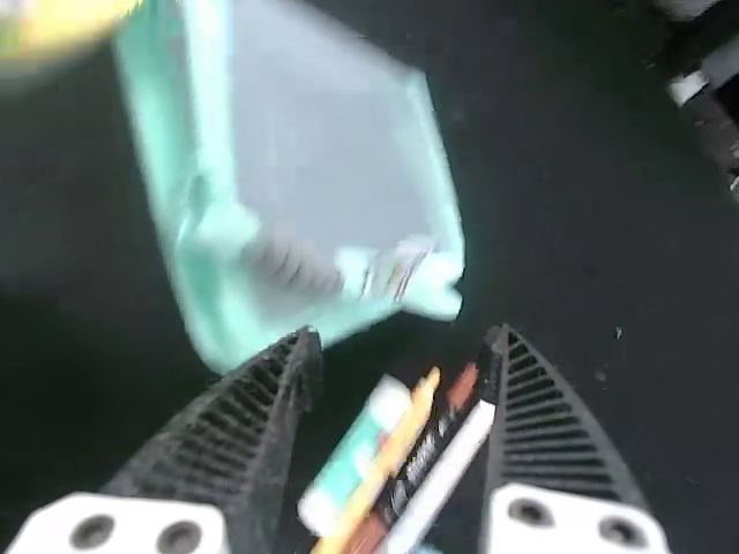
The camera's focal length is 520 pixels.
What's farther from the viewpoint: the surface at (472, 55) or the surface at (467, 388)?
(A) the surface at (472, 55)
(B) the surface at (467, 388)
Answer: (A)
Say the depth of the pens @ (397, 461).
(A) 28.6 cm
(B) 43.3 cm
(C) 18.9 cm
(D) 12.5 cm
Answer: (A)
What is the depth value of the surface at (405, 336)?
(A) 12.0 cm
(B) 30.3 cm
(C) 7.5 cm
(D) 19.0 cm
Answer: (B)
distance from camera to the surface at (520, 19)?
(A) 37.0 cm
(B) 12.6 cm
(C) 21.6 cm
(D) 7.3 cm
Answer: (A)
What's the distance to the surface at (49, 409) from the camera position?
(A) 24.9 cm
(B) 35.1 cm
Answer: (A)
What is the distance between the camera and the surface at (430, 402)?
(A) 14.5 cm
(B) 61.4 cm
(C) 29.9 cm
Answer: (C)
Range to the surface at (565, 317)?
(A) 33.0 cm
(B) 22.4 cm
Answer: (A)
